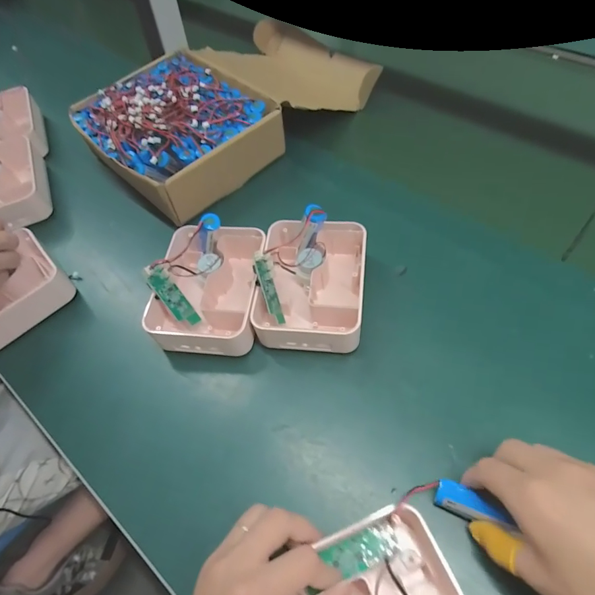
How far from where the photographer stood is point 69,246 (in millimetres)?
524

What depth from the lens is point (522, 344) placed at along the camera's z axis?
470 mm

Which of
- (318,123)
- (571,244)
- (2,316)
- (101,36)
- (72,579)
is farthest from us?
(101,36)

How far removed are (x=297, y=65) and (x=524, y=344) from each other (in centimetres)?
49.5

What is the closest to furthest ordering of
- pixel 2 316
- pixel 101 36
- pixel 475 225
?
pixel 2 316 < pixel 475 225 < pixel 101 36

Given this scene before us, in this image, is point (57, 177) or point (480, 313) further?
point (57, 177)

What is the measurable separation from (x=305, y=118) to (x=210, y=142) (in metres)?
0.175

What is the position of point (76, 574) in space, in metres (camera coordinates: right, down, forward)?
(-0.377, 0.471, 0.739)

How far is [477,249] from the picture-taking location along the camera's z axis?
1.653ft

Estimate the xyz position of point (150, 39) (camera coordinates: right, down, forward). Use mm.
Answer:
(-195, -341, 573)

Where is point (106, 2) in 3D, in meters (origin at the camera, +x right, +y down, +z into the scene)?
(-0.452, -0.698, 1.027)

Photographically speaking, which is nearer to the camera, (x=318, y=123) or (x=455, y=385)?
(x=455, y=385)

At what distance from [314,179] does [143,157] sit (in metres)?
0.205

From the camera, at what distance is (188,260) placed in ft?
1.490

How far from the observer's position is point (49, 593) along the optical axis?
2.270 ft

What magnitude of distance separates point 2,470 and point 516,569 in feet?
1.882

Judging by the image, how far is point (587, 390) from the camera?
421mm

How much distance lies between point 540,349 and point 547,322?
0.099 ft

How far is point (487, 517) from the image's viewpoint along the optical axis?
0.303 metres

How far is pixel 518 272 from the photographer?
483mm

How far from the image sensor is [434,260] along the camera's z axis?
52.0cm

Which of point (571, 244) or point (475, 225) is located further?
point (475, 225)

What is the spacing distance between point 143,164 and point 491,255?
0.410 m
